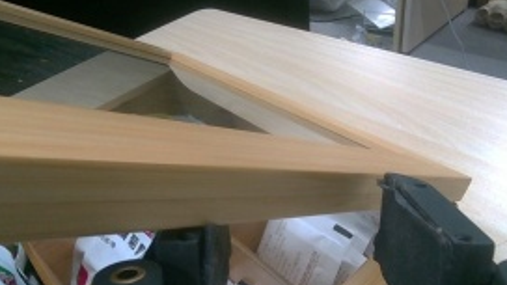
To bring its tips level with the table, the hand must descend 13.1 cm.
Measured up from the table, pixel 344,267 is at 5.0 cm.
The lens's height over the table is 21.2 cm.
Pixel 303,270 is 4.4 cm above the table.
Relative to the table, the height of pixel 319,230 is 6.0 cm.
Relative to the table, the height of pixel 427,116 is 0.0 cm.
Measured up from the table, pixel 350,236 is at 6.3 cm.
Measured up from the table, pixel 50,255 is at 5.1 cm.
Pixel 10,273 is 7.2 cm above the table.
